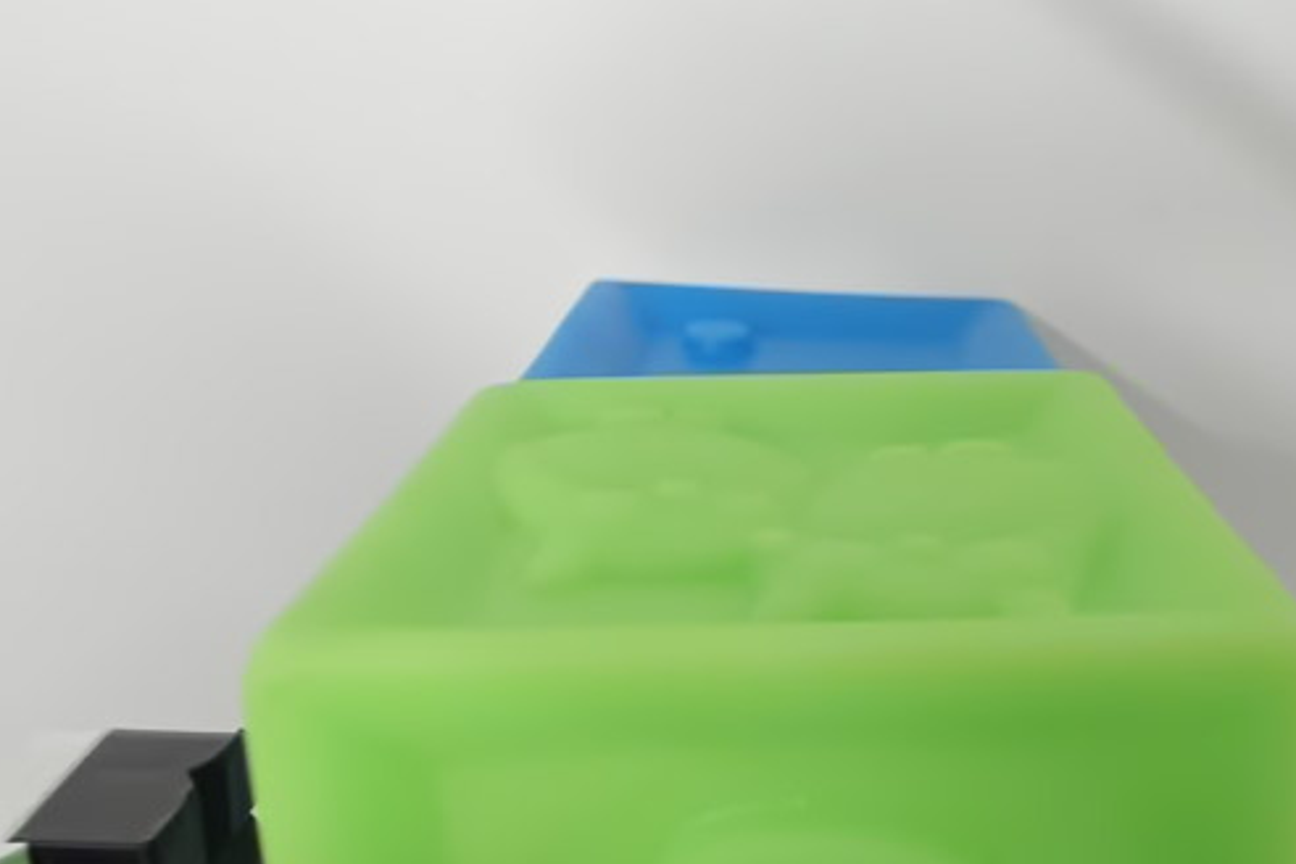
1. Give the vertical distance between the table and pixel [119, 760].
approximately 73 mm
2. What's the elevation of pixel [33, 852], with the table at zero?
approximately 84 mm
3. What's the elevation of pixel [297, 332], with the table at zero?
approximately 0 mm
